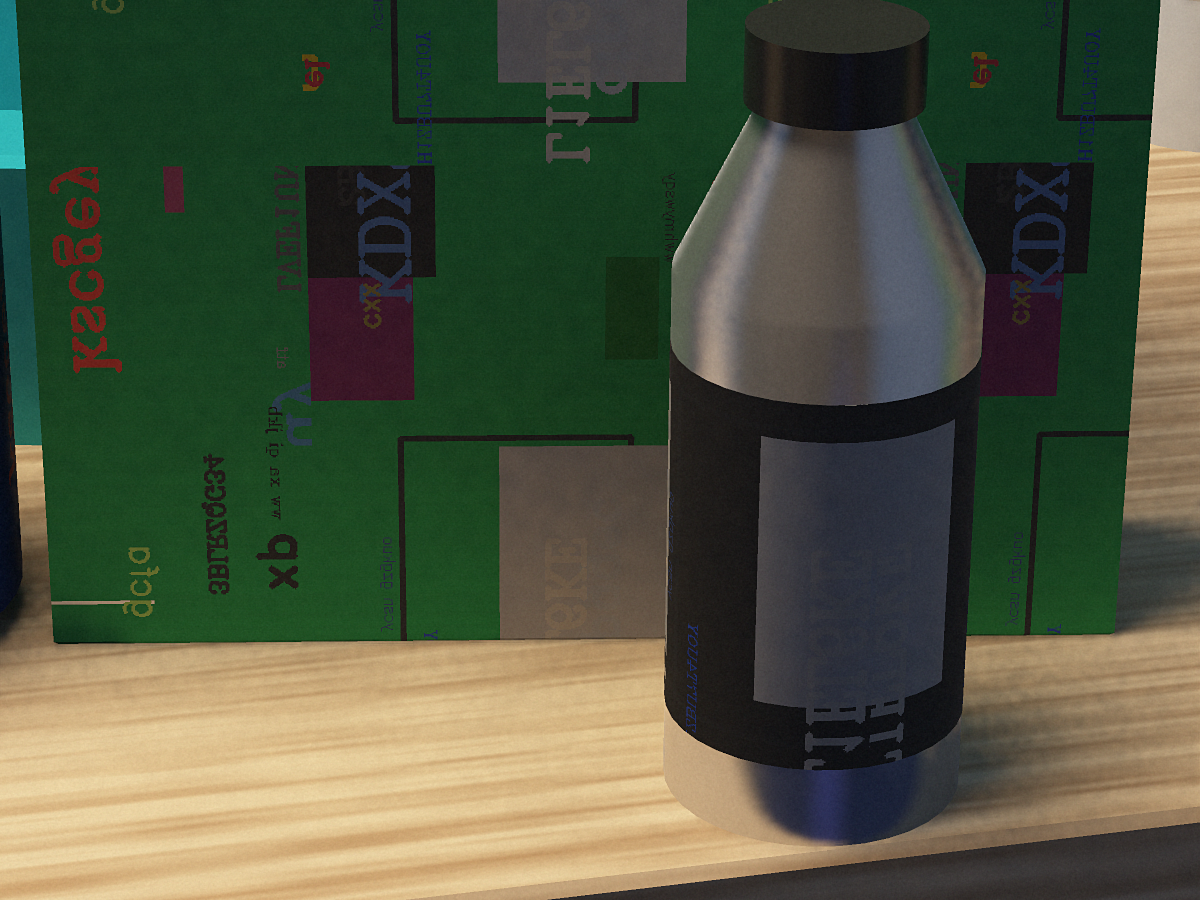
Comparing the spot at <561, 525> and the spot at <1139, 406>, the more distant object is the spot at <1139, 406>.
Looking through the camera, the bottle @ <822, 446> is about 61.0 cm away.
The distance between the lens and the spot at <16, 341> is 77.9 cm.
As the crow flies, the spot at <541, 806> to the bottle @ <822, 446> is 8.9 cm.
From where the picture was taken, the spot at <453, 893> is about 62.6 cm away.
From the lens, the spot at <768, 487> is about 61.5 cm away.
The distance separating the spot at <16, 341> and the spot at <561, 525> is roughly 14.4 cm.
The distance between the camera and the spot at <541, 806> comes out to 65.3 cm.
